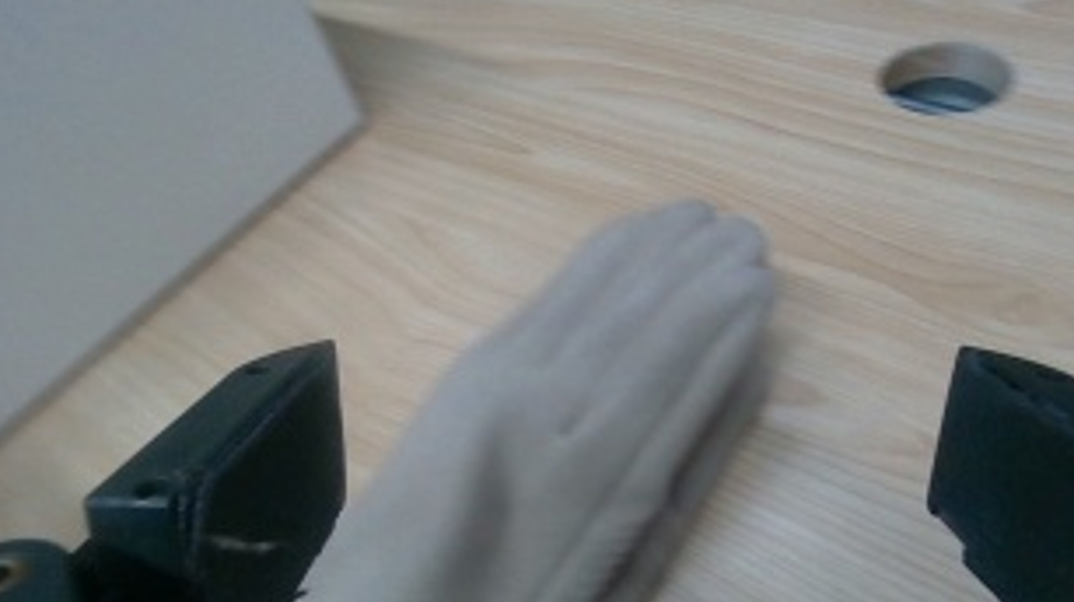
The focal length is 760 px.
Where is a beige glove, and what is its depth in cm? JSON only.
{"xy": [484, 575], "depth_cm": 19.7}
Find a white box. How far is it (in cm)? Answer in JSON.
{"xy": [85, 92], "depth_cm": 28.0}
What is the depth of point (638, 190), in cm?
30.9
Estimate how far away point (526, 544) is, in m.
0.201
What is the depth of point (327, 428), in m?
0.090
